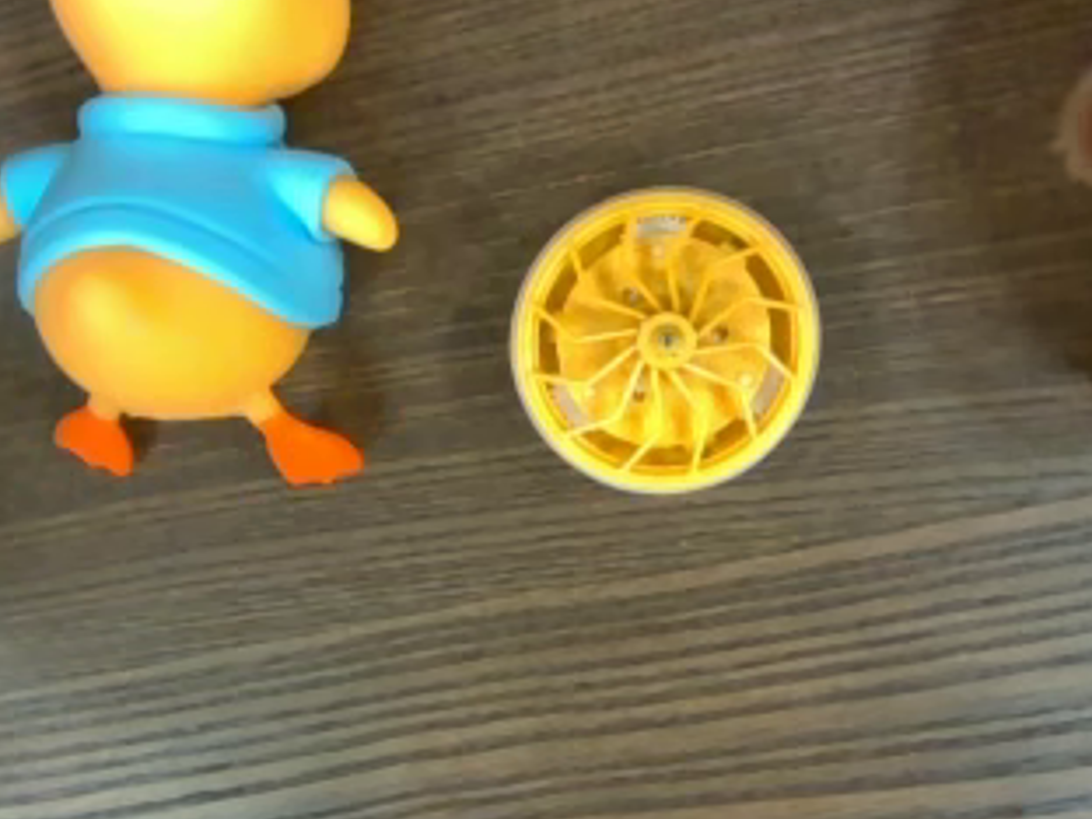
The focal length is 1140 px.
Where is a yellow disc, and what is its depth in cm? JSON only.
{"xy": [666, 309], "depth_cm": 19.1}
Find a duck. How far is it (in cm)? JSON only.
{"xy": [176, 222], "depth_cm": 18.1}
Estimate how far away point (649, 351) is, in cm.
19.0
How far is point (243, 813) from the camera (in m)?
0.24
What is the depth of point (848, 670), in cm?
22.0
